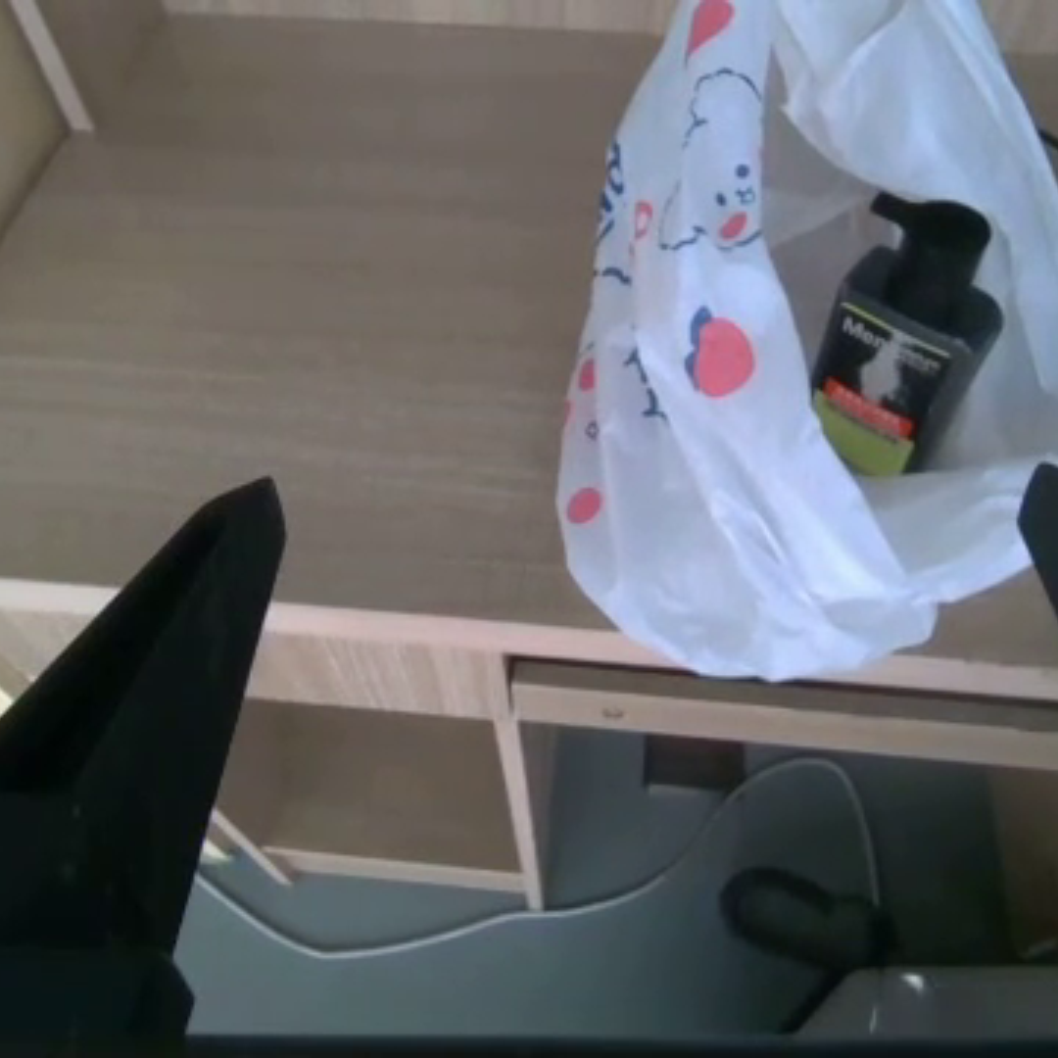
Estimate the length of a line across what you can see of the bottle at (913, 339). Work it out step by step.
True size ≈ 6.1 cm
Endpoints: (835, 309), (977, 364)
Size in the image = sqrt((977 - 835)^2 + (364 - 309)^2) = 152 px
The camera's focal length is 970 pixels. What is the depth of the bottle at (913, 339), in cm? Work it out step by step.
Depth = focal length * true size / size in the image = 970 * 6.1 / 152 = 38.9 cm
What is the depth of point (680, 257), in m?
0.329
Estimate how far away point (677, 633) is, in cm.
37.0
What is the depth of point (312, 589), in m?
0.428
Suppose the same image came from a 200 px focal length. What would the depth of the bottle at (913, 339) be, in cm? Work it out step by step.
Depth = focal length * true size / size in the image = 200 * 6.1 / 152 = 8.0 cm
